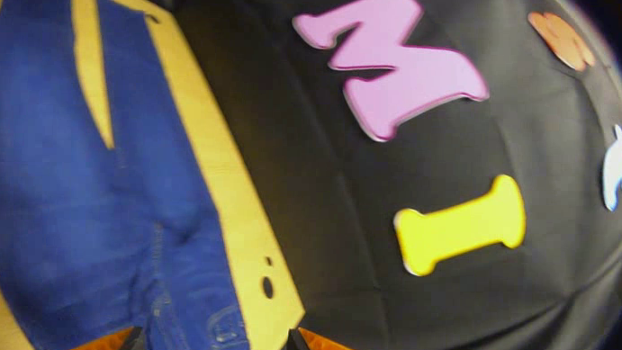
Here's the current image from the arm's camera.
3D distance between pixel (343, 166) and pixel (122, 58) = 20.8 in.
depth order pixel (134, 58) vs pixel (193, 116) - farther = Pixel (193, 116).
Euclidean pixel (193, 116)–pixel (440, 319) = 31.7 in.
